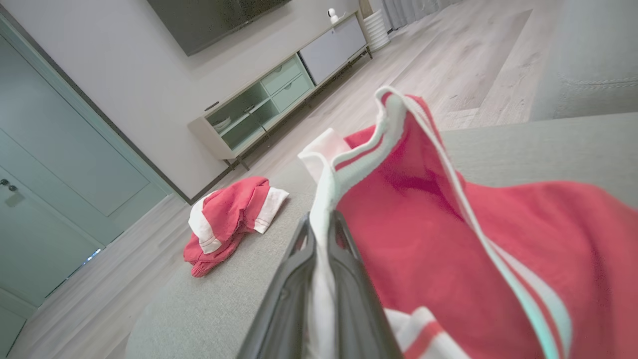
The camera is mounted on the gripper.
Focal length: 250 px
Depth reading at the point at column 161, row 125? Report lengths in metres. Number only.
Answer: 1.80
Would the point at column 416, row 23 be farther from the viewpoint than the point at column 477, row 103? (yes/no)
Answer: Yes.
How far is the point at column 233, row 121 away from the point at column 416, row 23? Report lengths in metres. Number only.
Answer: 2.58
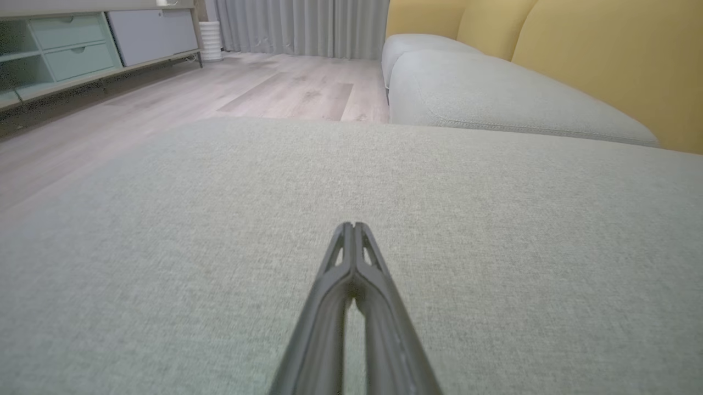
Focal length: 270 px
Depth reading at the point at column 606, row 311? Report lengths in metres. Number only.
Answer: 0.15
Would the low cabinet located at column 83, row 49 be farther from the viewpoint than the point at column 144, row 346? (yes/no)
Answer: Yes.
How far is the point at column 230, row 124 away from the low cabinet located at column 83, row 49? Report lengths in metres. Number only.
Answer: 1.84
